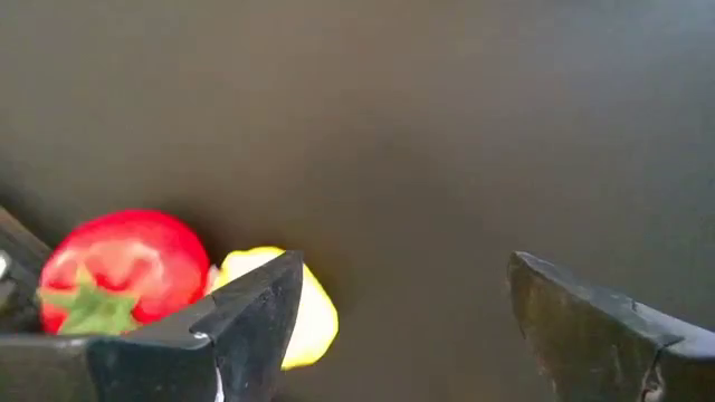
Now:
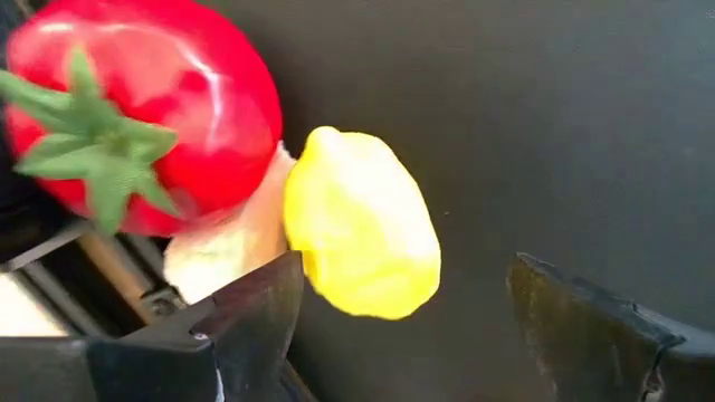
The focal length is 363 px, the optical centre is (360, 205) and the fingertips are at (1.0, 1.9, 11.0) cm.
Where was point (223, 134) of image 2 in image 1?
[168, 282]
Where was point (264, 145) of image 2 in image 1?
[195, 279]
